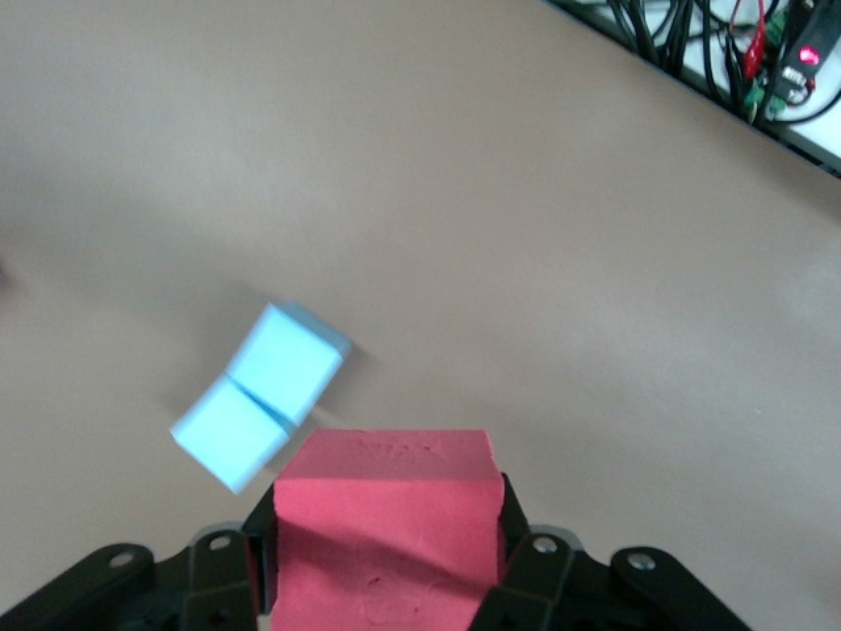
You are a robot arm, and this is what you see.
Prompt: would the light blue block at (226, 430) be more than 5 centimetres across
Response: Yes

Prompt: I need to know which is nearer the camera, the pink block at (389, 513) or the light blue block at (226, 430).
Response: The pink block

